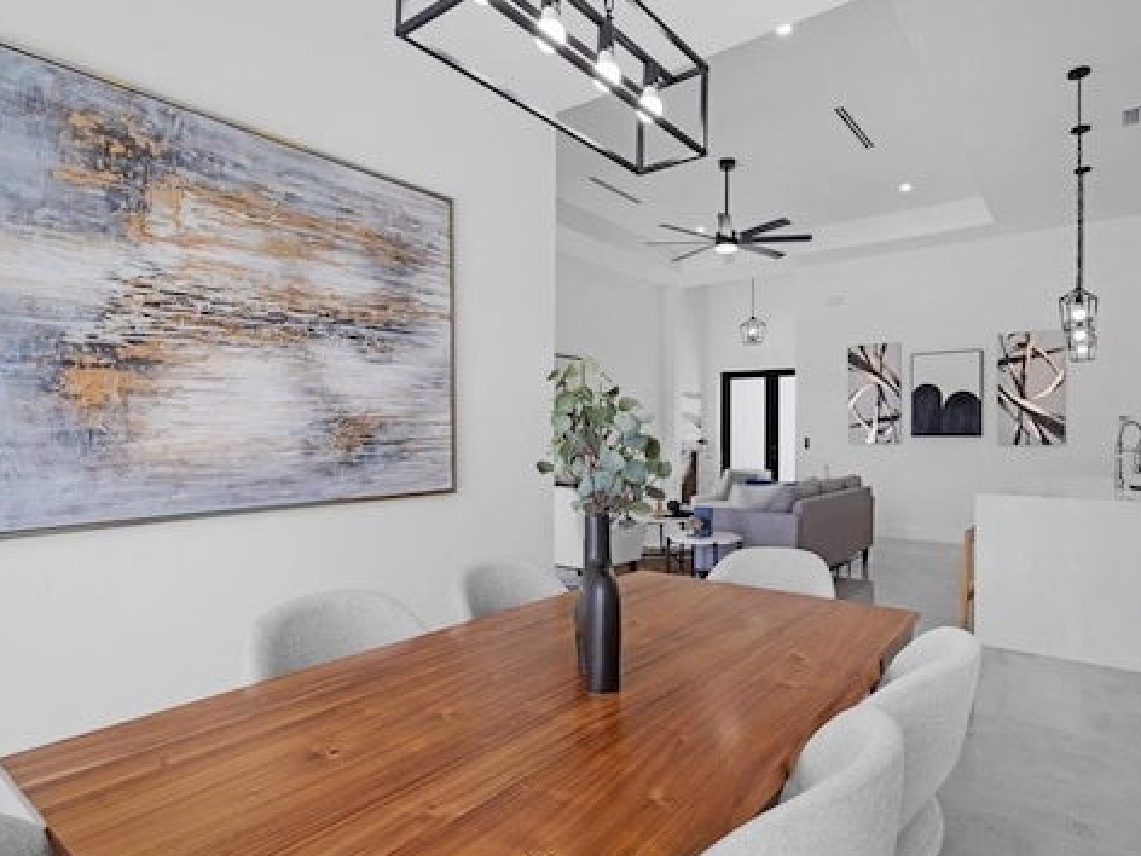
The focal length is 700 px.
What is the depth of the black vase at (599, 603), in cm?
139.4
